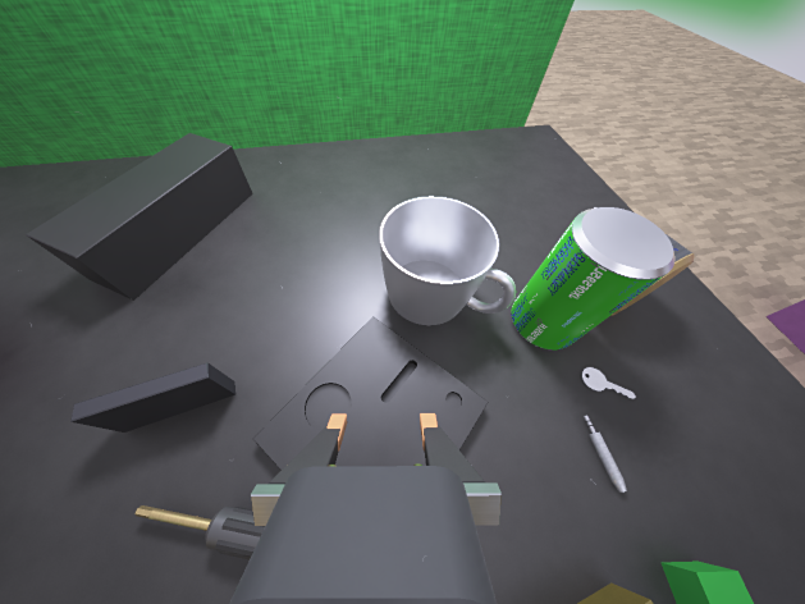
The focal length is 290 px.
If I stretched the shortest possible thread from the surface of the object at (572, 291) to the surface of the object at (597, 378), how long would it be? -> 2.3 cm
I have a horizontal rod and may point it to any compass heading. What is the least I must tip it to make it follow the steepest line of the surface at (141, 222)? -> 89°
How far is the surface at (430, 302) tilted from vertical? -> 5°
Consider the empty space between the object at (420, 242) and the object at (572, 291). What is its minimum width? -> 1.7 cm
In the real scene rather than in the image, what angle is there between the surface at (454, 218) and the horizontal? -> 87°
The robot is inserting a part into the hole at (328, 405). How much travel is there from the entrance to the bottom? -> 0.4 cm
